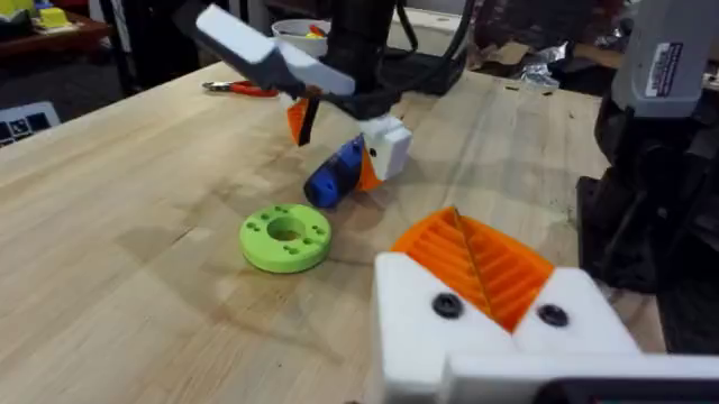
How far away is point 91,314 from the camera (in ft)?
1.07

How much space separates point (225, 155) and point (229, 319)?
0.27m

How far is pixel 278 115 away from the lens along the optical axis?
657 millimetres

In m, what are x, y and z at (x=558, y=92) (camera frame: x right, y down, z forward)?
(0.419, -0.235, 0.846)

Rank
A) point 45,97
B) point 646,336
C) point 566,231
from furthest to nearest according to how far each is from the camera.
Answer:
point 45,97
point 566,231
point 646,336

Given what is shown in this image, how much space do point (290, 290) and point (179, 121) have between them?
37.9cm

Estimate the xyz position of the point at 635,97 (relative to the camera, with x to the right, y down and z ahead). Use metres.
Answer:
(0.242, -0.095, 0.355)

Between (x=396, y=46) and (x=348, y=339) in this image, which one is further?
(x=396, y=46)

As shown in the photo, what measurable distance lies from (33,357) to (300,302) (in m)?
0.20

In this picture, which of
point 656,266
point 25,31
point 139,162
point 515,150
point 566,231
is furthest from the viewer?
point 25,31

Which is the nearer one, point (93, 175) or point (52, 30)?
point (93, 175)

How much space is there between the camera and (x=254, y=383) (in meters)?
0.29

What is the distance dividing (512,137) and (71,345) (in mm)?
621

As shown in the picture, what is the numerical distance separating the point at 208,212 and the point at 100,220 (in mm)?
105

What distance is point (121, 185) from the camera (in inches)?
18.52

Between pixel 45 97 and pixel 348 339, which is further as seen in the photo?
pixel 45 97

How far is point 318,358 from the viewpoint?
312 mm

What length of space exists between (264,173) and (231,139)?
0.10 m

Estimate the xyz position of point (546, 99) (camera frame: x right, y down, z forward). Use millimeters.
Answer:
(377, -212, 810)

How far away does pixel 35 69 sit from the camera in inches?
117.51

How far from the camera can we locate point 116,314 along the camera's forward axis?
330 millimetres

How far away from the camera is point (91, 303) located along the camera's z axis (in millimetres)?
336

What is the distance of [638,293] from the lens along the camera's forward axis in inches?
15.58
